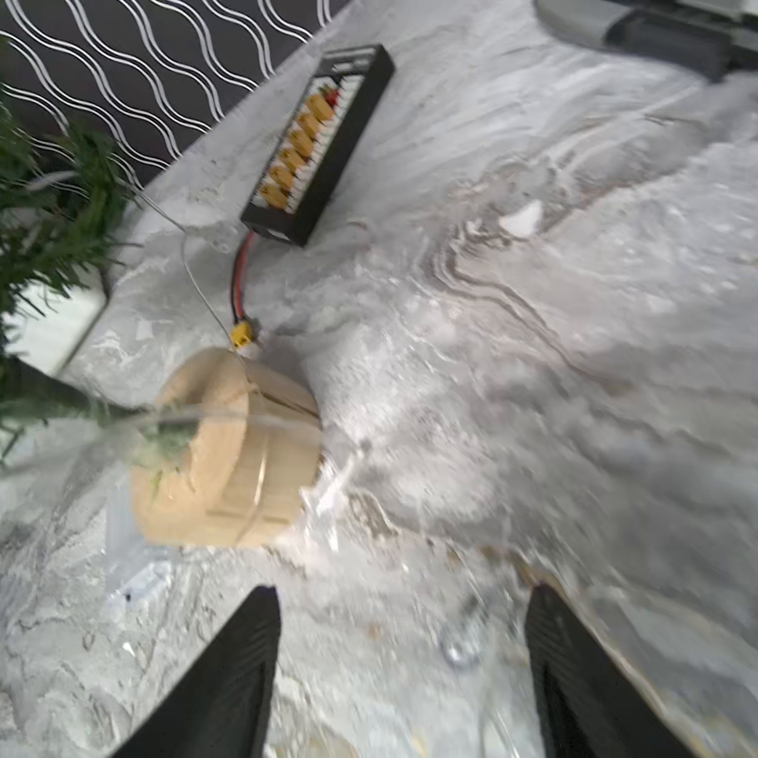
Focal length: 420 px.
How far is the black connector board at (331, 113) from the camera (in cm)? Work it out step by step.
True size ≈ 14.9 cm
Endpoints: (269, 236), (366, 46)
Size in pixels = √((366 − 269)² + (236 − 46)²) = 213 px
Depth = focal length × true size ÷ size in pixels = 420 × 14.9 ÷ 213 = 29.4 cm
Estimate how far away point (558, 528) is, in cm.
15.6
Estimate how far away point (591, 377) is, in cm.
16.7
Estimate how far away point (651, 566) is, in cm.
13.8
